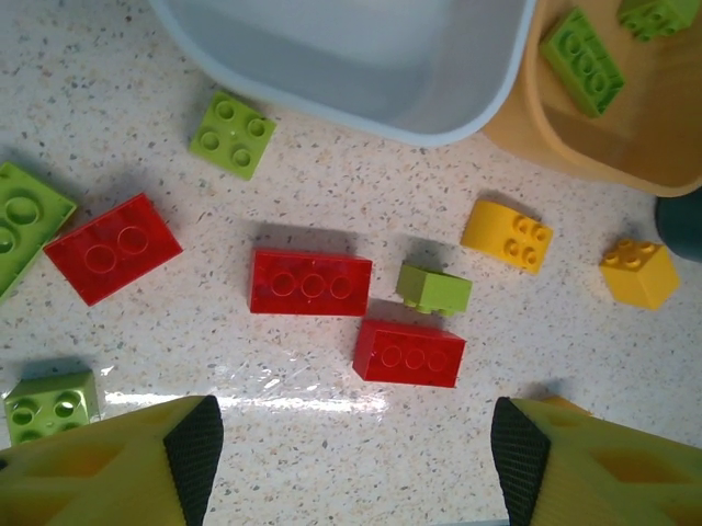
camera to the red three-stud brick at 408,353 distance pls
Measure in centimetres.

roughly 25.3cm

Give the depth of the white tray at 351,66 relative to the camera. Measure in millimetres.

roughly 232mm

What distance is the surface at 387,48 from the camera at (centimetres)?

roughly 23.8cm

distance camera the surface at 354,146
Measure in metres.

roughly 0.244m

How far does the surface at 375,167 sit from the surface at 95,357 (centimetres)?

roughly 18.1cm

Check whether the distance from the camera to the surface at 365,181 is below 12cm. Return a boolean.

false

